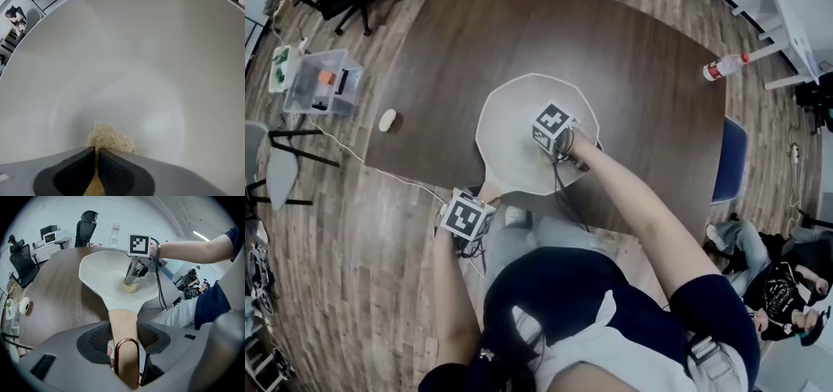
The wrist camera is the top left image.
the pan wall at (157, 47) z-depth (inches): 4.8
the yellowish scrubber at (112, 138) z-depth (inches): 4.7
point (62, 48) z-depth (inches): 5.0
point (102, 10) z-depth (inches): 4.3
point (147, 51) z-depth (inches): 5.2
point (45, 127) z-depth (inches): 4.7
